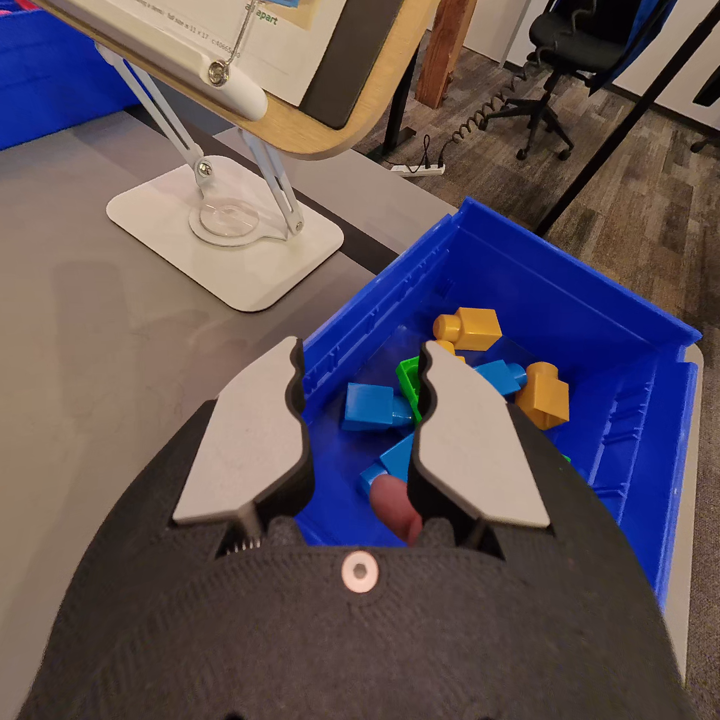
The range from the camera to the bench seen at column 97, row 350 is 26 cm.
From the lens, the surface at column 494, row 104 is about 244 cm away.
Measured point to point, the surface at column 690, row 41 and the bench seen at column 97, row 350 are 189 cm apart.
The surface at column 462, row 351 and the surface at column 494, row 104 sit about 311 cm from each other.
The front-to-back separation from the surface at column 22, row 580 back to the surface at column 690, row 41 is 84 cm.
